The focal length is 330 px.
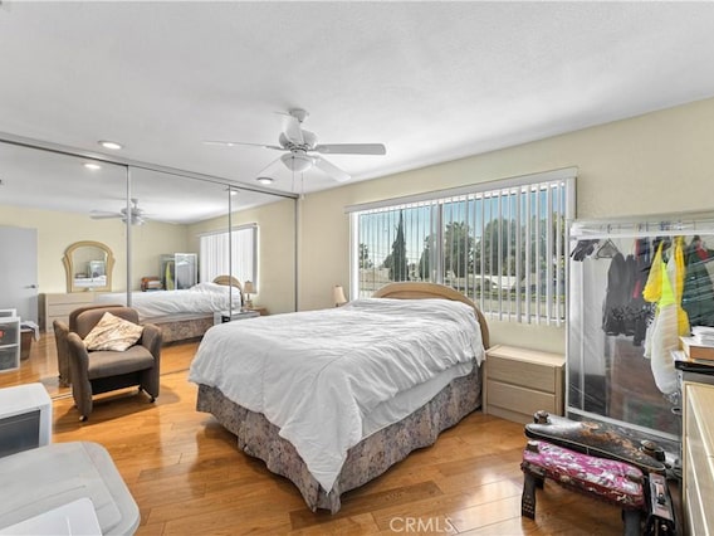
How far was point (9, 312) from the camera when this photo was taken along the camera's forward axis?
2968mm

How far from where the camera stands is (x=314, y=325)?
2819 mm

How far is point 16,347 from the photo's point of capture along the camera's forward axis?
305cm

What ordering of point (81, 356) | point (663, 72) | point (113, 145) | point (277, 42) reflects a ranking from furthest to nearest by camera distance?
point (113, 145), point (81, 356), point (663, 72), point (277, 42)

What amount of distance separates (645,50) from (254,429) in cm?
325

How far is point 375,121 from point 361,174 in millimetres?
1606

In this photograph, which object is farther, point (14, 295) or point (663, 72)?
point (14, 295)

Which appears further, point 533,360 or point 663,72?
point 533,360

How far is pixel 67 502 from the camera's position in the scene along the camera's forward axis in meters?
1.00

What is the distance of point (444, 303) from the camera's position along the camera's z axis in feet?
10.8

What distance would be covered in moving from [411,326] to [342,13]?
6.89 feet

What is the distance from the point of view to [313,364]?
1895 millimetres

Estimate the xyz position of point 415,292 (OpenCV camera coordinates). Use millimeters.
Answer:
(661, 283, 3901)

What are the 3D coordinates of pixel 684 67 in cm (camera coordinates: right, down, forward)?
(196, -121, 212)

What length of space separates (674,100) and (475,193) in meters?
1.53

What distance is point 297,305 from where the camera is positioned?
5.49 m

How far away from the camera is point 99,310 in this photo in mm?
3337

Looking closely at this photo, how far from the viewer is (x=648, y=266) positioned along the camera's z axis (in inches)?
94.9

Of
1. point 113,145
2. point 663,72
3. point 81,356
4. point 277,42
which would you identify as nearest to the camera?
point 277,42

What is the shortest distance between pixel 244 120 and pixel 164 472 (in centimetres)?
261

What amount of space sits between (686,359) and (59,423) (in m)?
4.28

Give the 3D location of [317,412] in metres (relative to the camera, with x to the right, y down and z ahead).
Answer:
(-0.22, 0.76, 1.75)

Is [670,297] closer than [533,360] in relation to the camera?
Yes
